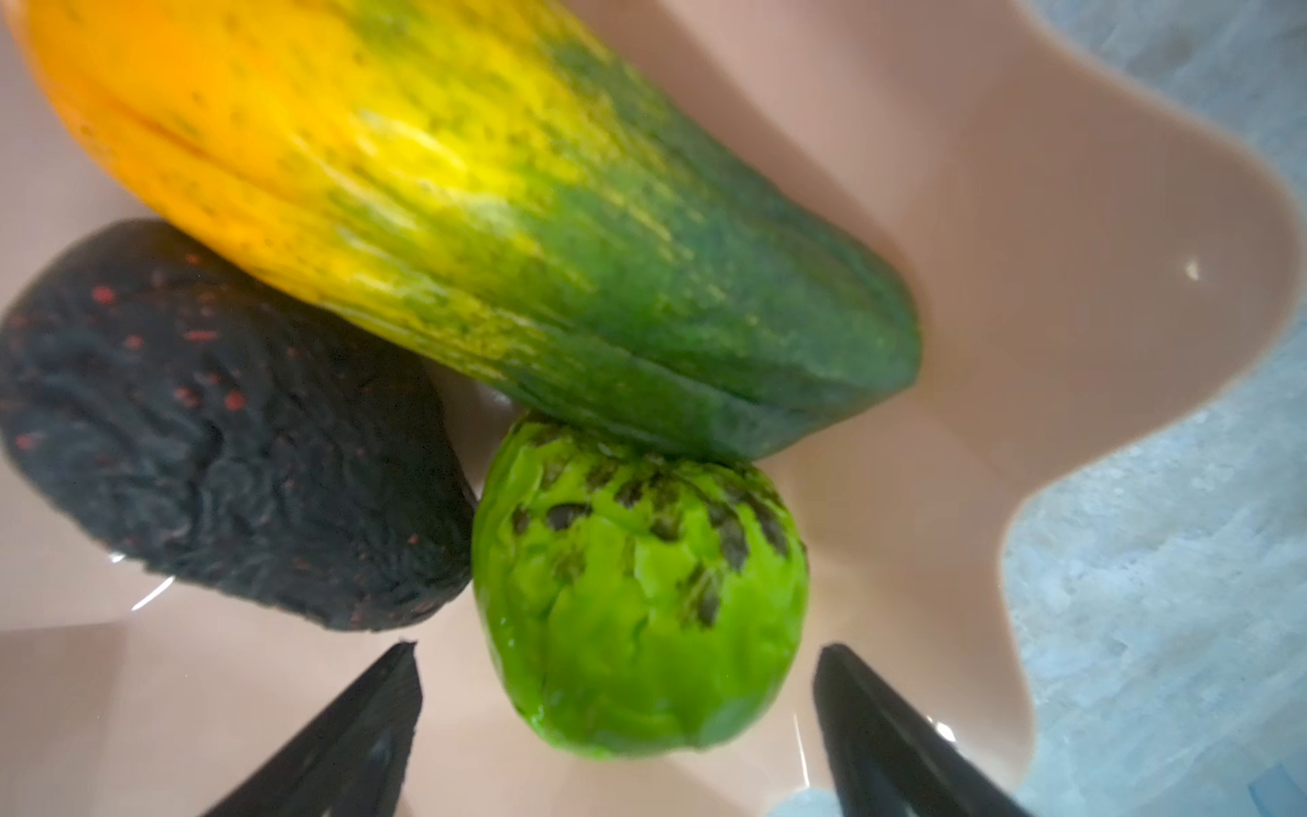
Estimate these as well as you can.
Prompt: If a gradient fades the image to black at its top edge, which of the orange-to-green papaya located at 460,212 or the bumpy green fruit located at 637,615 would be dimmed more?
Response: the orange-to-green papaya

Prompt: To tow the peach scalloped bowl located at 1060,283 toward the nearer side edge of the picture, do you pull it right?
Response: yes

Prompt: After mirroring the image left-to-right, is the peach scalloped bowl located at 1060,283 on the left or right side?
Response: left

